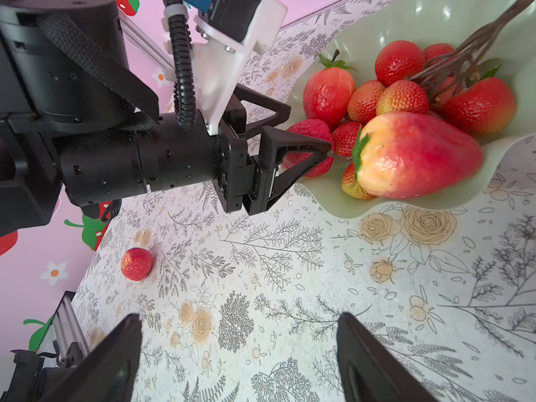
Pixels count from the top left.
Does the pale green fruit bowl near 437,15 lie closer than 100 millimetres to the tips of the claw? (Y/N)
N
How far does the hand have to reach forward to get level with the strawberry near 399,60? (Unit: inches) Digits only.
7.2
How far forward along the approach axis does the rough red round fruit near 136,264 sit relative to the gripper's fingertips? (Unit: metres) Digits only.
0.285
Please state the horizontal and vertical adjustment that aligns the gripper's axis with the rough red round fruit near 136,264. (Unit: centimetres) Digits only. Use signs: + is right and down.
(-18.1, 23.8)
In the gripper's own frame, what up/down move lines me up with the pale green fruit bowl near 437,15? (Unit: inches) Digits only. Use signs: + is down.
-4.5
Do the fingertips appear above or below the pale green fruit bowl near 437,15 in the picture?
below
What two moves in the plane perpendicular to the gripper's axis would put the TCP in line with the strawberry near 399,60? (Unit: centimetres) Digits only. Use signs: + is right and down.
(14.5, -7.8)
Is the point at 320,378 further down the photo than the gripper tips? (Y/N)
Y
